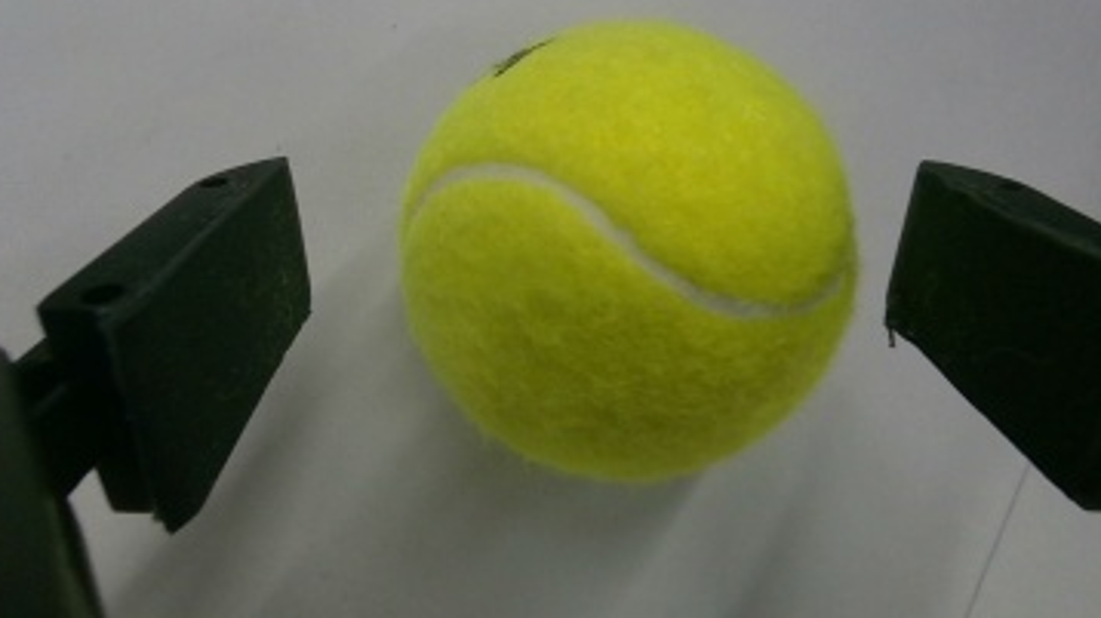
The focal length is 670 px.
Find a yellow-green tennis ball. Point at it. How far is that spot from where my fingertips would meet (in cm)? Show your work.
Where the fingertips would meet: at (585, 220), depth: about 10.8 cm
Yellow-green tennis ball: at (631, 238), depth: about 7.2 cm
Ahead = object depth - fingertip depth = 7.2 - 10.8 = -3.6 cm
Right of the fingertips: about 0.3 cm
Down from the fingertips: about 0.3 cm
Distance = sqrt(ahead^2 + right^2 + down^2) = sqrt((-3.6)^2 + 0.3^2 + 0.3^2) = 3.6 cm
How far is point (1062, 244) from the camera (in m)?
0.070
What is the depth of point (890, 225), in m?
0.159
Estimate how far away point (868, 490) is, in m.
0.134
